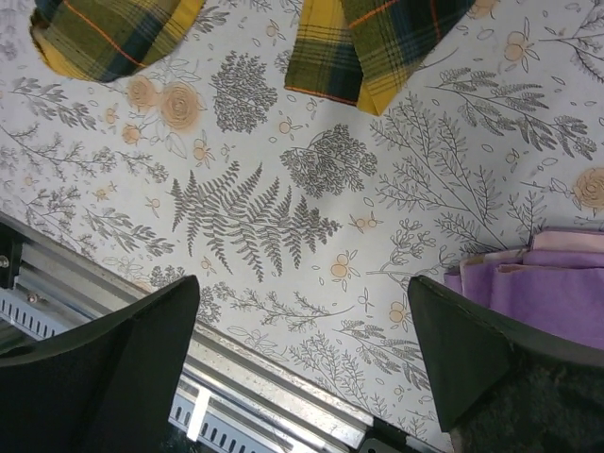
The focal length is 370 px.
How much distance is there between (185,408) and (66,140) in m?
0.30

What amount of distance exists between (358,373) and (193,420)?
0.624 feet

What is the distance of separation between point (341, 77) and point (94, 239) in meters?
0.29

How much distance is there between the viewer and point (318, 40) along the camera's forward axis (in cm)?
26.3

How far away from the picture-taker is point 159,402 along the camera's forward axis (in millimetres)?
108

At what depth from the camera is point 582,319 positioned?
239 mm

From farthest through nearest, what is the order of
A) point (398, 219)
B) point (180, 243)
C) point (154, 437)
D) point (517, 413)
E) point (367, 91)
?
point (180, 243)
point (398, 219)
point (367, 91)
point (154, 437)
point (517, 413)

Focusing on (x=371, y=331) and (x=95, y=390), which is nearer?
(x=95, y=390)

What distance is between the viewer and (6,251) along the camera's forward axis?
0.40 metres

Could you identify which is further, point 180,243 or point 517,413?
point 180,243

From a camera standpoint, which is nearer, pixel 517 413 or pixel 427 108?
pixel 517 413

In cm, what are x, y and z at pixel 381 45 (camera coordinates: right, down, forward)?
(5.0, -12.0, 23.9)

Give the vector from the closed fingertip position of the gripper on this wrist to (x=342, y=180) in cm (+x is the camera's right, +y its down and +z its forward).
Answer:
(2.9, -5.7, 13.7)

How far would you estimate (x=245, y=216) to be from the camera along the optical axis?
0.32 meters

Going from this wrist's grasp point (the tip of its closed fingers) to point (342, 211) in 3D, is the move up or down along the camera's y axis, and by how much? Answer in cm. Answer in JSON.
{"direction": "up", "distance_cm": 3.3}

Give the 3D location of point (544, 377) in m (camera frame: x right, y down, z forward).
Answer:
(0.042, 0.026, 0.064)

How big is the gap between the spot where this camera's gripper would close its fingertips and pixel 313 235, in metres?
0.15

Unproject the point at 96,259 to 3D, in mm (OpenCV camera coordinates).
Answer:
(-215, 29, 377)

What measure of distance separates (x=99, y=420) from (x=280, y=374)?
0.912 feet

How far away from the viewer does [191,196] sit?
329mm

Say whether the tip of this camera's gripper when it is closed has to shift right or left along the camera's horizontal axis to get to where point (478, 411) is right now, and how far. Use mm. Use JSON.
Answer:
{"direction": "right", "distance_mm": 43}

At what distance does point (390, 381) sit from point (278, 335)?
103 mm

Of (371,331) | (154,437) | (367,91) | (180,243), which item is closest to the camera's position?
(154,437)

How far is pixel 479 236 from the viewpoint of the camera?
264mm

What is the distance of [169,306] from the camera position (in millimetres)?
116

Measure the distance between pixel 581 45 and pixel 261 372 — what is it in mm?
346

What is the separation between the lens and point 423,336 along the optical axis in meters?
0.13
